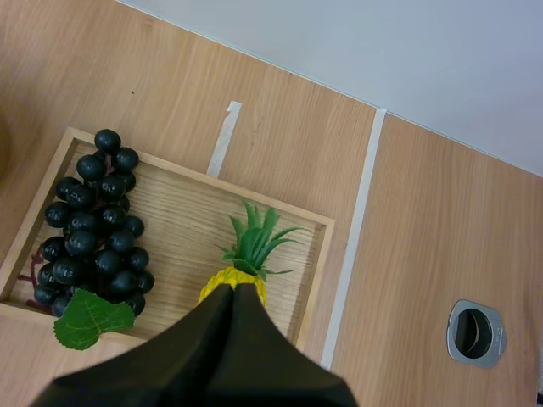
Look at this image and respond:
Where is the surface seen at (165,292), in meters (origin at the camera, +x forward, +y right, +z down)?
(0.300, -0.099, 0.078)

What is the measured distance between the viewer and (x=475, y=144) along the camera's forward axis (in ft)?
1.351

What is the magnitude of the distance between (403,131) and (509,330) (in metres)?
0.272

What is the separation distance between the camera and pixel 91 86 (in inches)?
12.62

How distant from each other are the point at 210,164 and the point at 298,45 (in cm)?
14.9

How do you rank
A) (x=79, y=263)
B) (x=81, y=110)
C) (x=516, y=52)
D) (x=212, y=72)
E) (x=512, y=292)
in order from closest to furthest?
(x=79, y=263)
(x=516, y=52)
(x=81, y=110)
(x=212, y=72)
(x=512, y=292)

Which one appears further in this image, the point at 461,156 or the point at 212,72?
the point at 461,156

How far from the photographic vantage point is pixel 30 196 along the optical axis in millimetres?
294

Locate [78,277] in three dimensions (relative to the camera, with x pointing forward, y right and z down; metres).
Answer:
(0.237, -0.142, 0.052)

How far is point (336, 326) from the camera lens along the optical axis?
0.342 m

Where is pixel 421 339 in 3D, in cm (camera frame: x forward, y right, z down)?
(36.2, 16.4, 14.8)

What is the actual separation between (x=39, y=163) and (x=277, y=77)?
0.253m

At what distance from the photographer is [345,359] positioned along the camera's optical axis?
339 millimetres

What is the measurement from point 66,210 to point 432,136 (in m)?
0.400

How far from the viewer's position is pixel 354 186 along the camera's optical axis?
0.371 m

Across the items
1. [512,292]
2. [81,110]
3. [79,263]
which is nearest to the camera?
[79,263]

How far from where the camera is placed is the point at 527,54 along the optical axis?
0.266m

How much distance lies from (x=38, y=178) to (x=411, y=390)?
0.430 meters

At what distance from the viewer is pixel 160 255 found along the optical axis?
0.997ft

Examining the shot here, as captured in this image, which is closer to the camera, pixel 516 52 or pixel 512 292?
pixel 516 52

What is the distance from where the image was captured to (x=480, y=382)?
1.221ft

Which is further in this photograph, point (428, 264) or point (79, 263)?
point (428, 264)

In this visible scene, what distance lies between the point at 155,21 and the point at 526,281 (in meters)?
0.532
